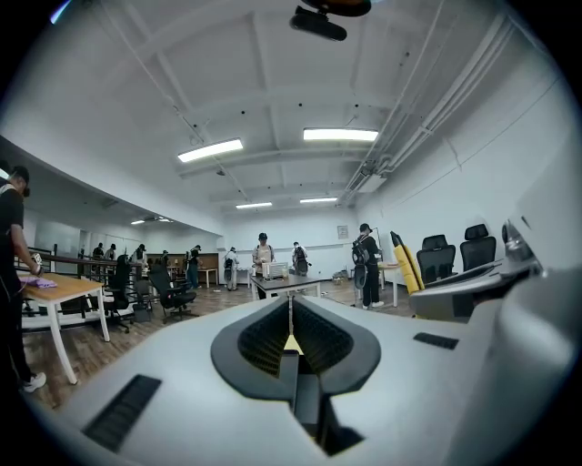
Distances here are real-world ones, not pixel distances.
est. distance the spot at (275, 197) to the spot at (217, 209)	2.41 m.
farther from camera (the spot at (306, 221) vs the spot at (364, 298))	The spot at (306, 221).
estimated depth of the spot at (245, 181)	3.88 m.
the spot at (275, 197) z distance from camera	4.51 m.
